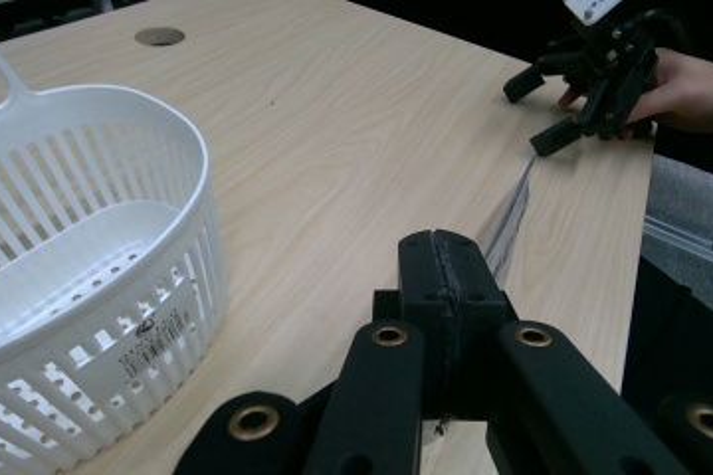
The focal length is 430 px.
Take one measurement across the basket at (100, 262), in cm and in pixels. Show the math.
True size ≈ 16.5 cm
Edge pixels: (101, 86), (101, 448)
Size in the image = 448 − 86 = 362 px
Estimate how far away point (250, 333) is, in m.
0.24
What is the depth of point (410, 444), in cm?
5.0
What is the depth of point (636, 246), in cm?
33.8
